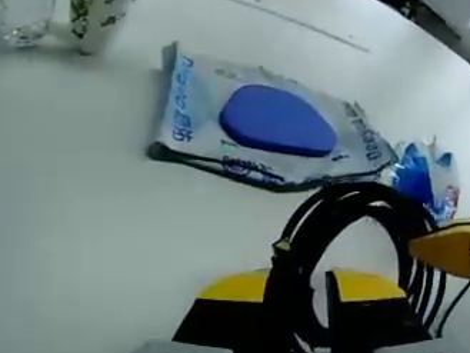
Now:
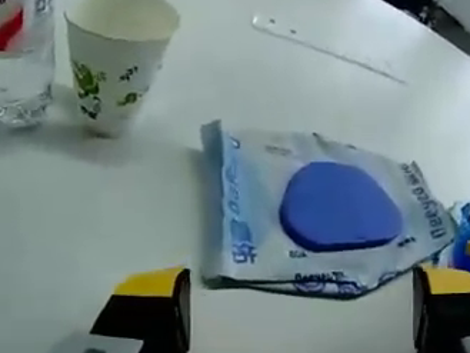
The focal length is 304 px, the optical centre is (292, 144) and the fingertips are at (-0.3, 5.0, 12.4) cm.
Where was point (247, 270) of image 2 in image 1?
[183, 146]
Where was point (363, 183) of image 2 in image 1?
[301, 107]
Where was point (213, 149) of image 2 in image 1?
[169, 63]
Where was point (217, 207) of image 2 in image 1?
[165, 98]
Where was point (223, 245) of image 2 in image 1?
[164, 123]
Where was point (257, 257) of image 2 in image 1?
[193, 139]
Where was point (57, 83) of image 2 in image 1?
[54, 22]
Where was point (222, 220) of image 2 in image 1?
[166, 107]
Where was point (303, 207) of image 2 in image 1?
[241, 113]
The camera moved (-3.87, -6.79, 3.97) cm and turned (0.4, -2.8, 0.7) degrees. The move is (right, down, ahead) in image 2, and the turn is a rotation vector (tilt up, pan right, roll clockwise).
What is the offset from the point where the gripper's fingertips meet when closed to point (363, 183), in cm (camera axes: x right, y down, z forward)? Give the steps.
In image 1: (301, 107)
Lens distortion: small
With the camera's turn undone = (301, 107) rotated by (-0.4, 2.8, -0.7) degrees = (315, 109)
Parallax in y = 109 - 183 = -74 px
Pixels from centre = 109 - 144 = -35 px
Depth = (focal length * move down - pixels from centre * move ahead) / parallax = (304 * (-6.79) - (-35) * 3.97) / (-74) = (-2064.16 - (-138.95)) / (-74) = -1925.21 / (-74) = 26.0 cm
Right of the camera ≈ 6.2 cm
Down from the camera ≈ 3.4 cm
From the fingertips = (right, down, depth) - fingertips = (6.2, 3.4, 26.0) - (-0.3, 5.0, 12.4) = (6.5, -1.6, 13.6) cm
Between the fingers? no
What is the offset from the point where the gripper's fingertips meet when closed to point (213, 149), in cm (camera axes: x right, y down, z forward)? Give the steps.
In image 1: (169, 63)
Lens distortion: too large to triangulate
Depth by eye ≈ 19.4 cm
Right of the camera = (x - centre x) * depth / focal length = (213 - 292) * 19.4 / 304 = -5.0 cm
Down from the camera = (y - centre y) * depth / focal length = (149 - 144) * 19.4 / 304 = 0.3 cm
From the fingertips = (right, down, depth) - fingertips = (-5.0, 0.3, 19.4) - (-0.3, 5.0, 12.4) = (-4.7, -4.7, 7.0) cm
Between the fingers? no
